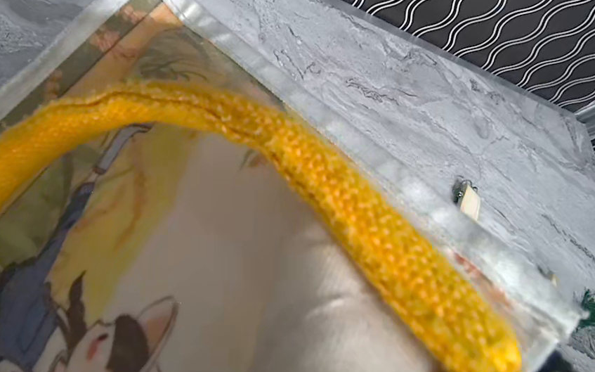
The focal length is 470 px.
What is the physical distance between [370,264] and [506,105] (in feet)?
2.193

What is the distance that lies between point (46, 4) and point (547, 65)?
684 millimetres

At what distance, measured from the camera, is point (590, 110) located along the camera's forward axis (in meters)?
0.824

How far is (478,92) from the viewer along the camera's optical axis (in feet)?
2.149

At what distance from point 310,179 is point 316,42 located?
426 millimetres

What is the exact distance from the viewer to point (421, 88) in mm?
581

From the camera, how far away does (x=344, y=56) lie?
51.9 centimetres

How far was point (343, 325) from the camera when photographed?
0.086 m

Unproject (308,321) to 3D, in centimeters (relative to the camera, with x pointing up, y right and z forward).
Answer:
(-2.2, 0.1, 8.8)

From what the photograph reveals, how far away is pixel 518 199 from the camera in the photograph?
0.618 metres

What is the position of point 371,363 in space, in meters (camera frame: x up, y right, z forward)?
(-0.027, 0.012, 0.082)

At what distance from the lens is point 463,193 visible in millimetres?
548

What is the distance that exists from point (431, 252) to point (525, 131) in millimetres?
672

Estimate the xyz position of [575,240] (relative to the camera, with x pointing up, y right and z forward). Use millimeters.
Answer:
(-62, 353, 659)

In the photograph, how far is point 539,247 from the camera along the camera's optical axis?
606 millimetres

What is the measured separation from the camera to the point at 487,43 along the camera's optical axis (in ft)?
2.221
